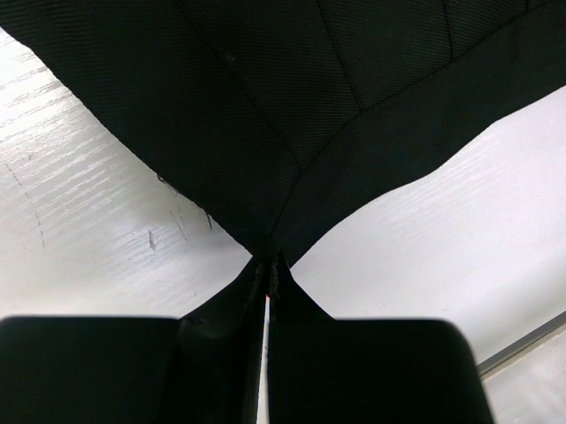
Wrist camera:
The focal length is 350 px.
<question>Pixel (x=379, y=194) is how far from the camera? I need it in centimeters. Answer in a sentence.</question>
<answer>The estimated depth of pixel (x=379, y=194) from the camera is 19.0 cm.</answer>
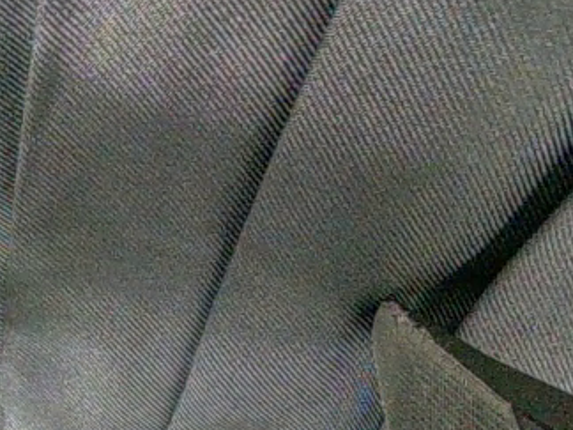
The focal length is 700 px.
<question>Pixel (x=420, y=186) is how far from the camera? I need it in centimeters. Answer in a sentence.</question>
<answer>The estimated depth of pixel (x=420, y=186) from the camera is 13.5 cm.</answer>
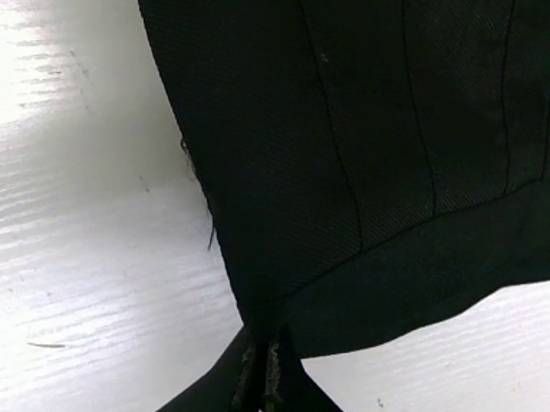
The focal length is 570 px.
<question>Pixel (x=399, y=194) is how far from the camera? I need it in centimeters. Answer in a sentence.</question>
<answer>The estimated depth of pixel (x=399, y=194) from the camera is 19.1 cm.</answer>
